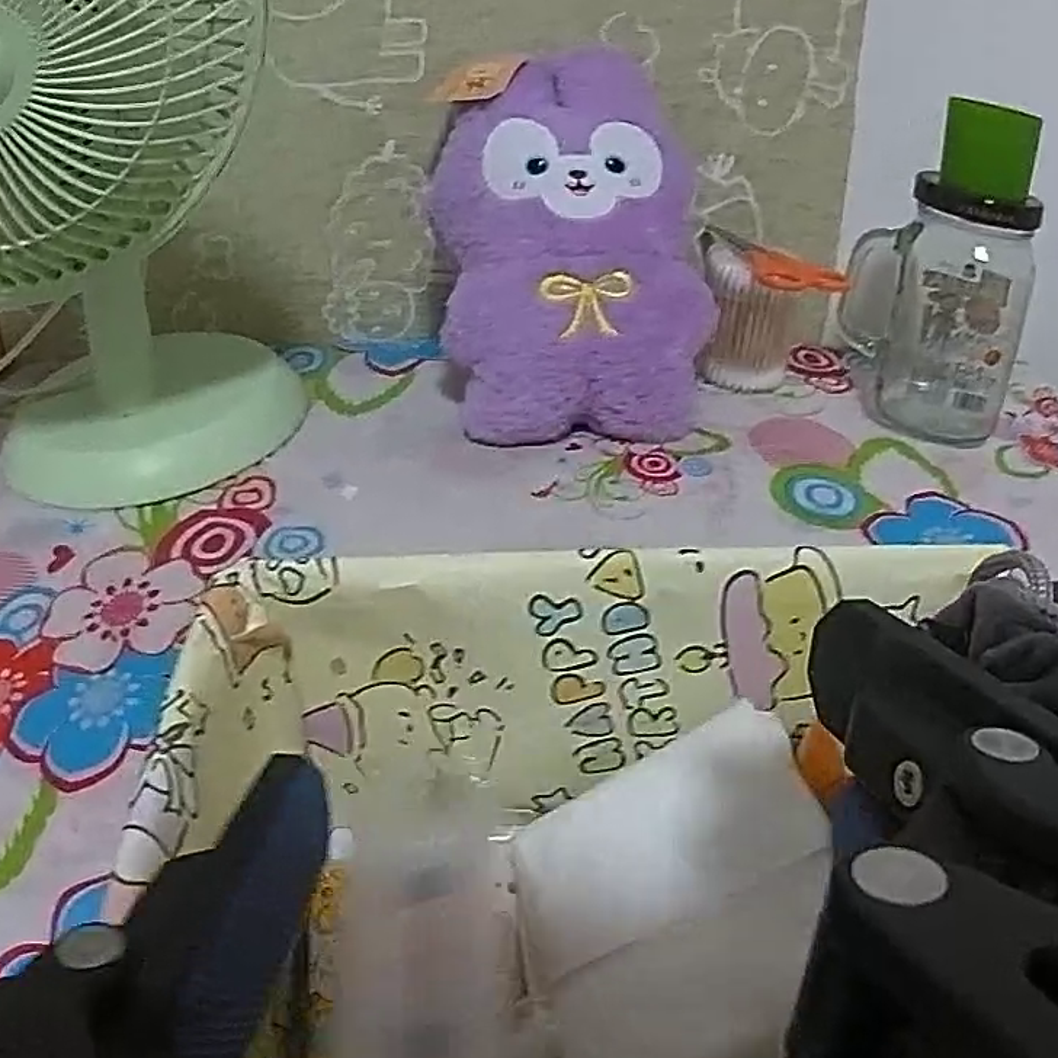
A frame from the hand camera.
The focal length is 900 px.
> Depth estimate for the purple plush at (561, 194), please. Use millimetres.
414 millimetres
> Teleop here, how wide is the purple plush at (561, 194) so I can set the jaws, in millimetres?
121 millimetres
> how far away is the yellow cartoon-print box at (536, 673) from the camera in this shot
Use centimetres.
20.5 centimetres
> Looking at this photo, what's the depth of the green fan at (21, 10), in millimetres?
225 millimetres
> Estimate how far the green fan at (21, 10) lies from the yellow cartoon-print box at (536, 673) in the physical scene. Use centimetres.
28.2 centimetres
